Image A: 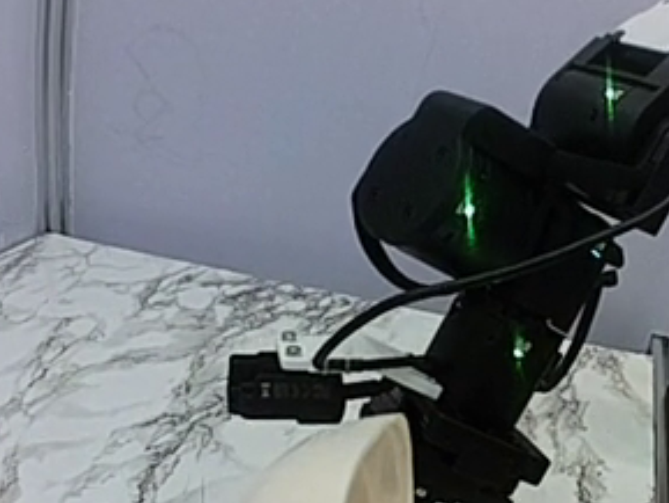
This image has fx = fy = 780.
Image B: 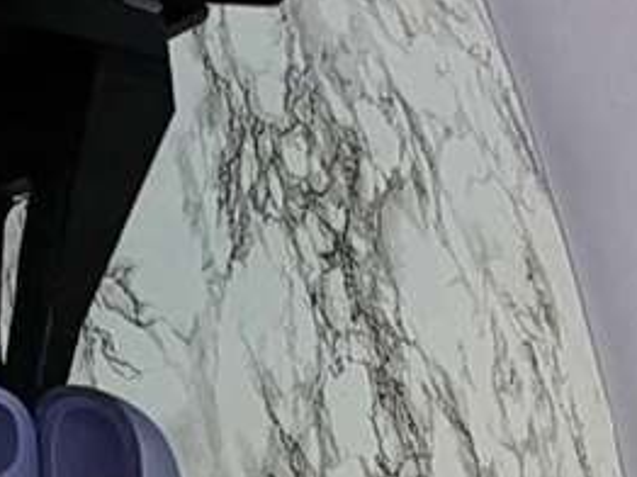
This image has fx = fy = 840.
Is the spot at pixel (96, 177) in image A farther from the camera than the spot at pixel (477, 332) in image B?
Yes
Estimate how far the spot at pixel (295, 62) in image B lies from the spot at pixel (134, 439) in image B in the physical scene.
45.5 centimetres
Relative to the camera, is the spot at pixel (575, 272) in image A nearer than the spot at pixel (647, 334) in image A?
Yes
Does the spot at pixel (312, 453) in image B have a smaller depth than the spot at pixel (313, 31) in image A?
Yes
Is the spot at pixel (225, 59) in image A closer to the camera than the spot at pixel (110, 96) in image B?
No
